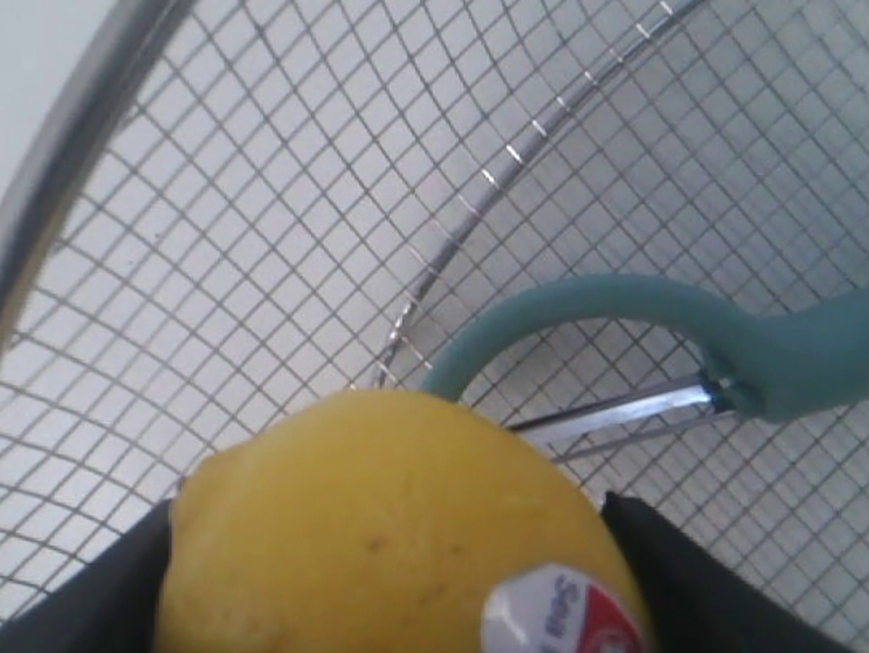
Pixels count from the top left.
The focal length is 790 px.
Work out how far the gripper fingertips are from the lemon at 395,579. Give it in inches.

Around 1.7 in.

